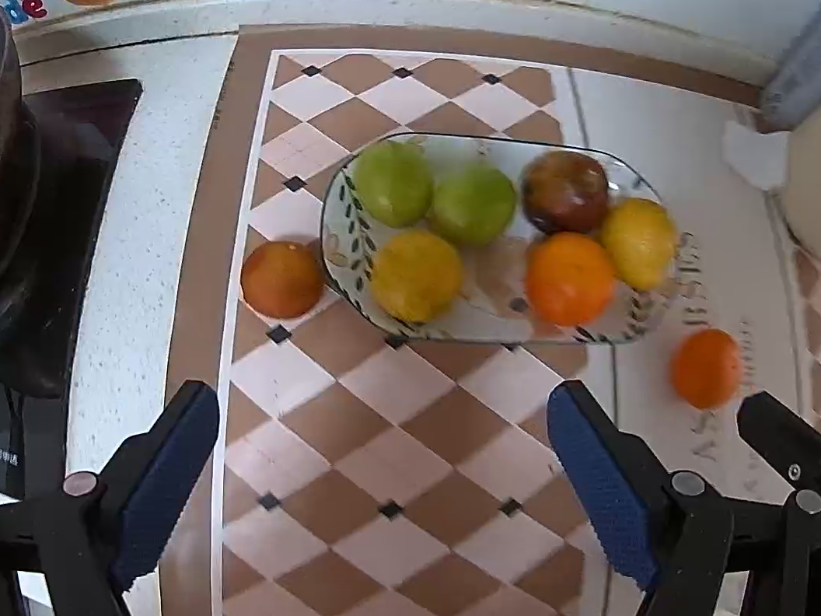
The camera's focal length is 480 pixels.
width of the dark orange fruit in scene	5.6 cm.
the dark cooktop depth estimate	35.5 cm.
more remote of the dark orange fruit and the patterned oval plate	The patterned oval plate.
